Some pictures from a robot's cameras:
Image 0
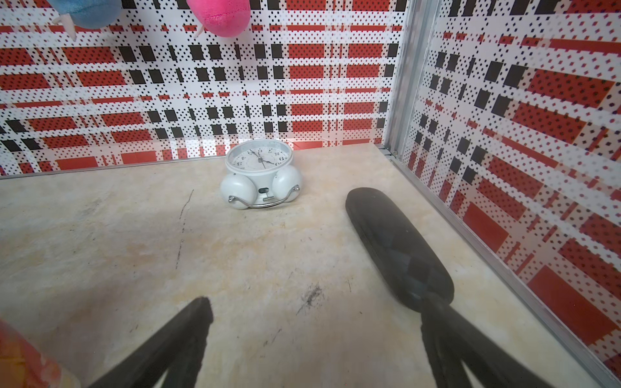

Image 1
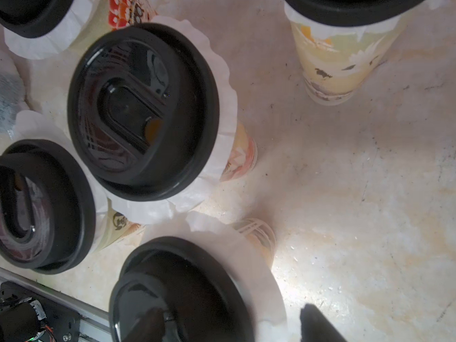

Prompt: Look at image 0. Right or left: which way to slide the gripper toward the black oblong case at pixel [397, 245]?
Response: Right.

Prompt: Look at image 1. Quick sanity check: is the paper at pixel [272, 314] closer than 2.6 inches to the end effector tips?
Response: Yes.

